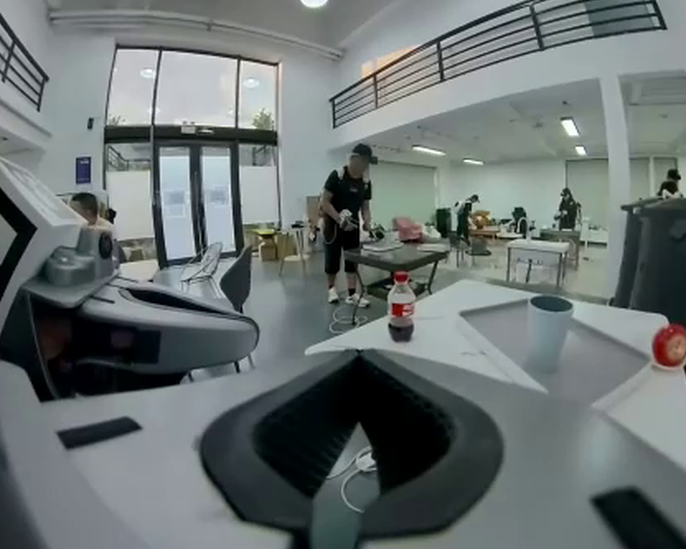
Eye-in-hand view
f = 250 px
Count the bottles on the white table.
There is one bottle on the white table.
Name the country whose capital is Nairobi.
Kenya.
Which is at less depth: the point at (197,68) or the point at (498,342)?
Checking the point at (197,68) against the point at (498,342), the one with less depth is the point at (498,342).
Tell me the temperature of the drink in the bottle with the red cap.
Can't tell from a photo.
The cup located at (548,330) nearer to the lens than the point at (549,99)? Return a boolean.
True
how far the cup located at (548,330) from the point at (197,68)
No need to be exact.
Measured point to point, the cup located at (548,330) and the point at (197,68) are 637 centimeters apart.
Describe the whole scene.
This is a bright, high-ceilinged room with white walls, tall glass doors and a railed upper level. Several people in dark clothes are standing near tables in the background. In front, a bottle of dark drink, a cup and a round red object sit on a white and grey table, with a dark gripper at the bottom of the view.
